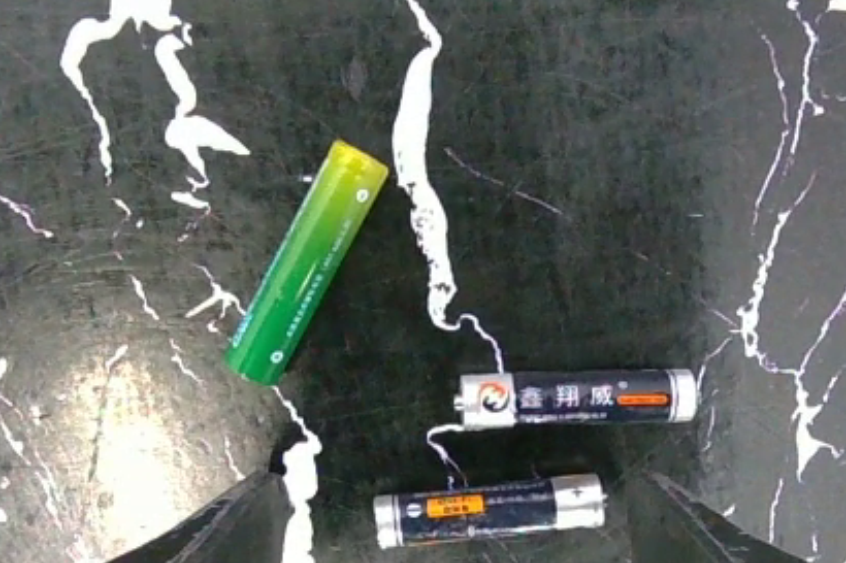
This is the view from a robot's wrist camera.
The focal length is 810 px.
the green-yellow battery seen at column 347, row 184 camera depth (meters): 0.132
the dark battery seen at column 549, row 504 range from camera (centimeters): 14.8
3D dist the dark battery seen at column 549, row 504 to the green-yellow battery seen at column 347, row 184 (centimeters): 6.7
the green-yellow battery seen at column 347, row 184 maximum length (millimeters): 42
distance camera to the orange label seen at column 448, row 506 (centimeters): 14.7
